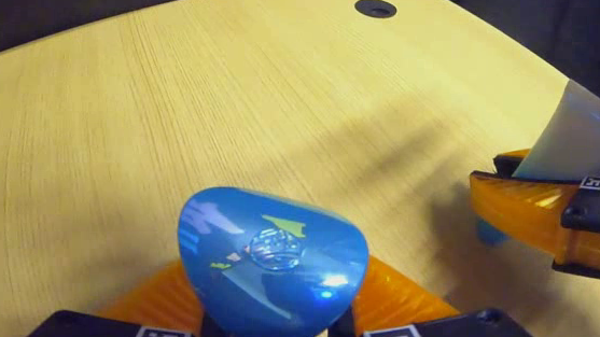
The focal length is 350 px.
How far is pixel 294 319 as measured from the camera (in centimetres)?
9.0

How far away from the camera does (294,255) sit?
0.315 feet

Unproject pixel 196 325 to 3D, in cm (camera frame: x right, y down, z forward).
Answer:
(-2.7, 5.1, 8.4)

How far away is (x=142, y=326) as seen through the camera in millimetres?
76

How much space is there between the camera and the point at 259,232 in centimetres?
9.9

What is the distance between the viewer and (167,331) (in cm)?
7.5

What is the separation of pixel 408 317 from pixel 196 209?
0.243 ft

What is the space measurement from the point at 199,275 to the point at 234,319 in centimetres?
1.8

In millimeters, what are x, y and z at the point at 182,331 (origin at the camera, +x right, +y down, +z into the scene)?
(-29, 52, 80)

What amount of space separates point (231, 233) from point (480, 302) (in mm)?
196

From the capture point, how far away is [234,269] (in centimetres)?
9.3

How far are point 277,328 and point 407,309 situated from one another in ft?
0.125

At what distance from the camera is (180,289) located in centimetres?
10.2

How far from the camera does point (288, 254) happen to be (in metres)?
0.096

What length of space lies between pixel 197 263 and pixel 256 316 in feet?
0.080

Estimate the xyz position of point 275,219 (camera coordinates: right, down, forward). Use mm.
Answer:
(-7, 18, 104)

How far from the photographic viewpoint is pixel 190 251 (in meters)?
0.097
